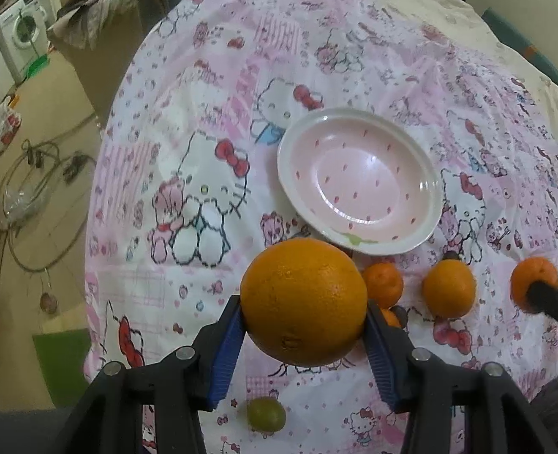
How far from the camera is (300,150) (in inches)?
11.27

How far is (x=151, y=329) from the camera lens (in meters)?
0.189

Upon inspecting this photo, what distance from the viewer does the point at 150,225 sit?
22.9cm

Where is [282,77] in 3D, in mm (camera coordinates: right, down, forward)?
(1, -220, 340)

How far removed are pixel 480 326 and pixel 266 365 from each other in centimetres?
24.3

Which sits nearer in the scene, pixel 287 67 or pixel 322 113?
pixel 322 113

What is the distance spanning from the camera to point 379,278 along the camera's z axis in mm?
220

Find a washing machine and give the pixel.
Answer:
[22,34]

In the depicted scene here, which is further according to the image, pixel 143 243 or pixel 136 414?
pixel 143 243

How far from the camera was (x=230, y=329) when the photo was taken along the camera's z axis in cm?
9.1

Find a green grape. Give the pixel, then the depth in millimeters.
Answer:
[266, 415], 159 millimeters

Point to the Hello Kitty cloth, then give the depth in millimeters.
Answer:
(200, 203), 230 millimeters

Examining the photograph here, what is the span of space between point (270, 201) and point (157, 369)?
203 millimetres

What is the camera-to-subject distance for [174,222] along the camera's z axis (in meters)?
0.224

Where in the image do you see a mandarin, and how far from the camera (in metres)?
(383, 284), 0.217 metres

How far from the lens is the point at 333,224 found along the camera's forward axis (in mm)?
261

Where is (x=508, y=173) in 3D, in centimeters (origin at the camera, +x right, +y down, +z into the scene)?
(39.1, -9.9, 31.2)

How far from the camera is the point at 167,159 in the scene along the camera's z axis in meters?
0.251

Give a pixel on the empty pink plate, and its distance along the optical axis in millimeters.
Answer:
(360, 189), 290 millimeters

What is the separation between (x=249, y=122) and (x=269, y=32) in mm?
231

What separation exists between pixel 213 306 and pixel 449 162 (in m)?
0.355

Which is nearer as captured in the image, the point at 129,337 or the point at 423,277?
the point at 129,337
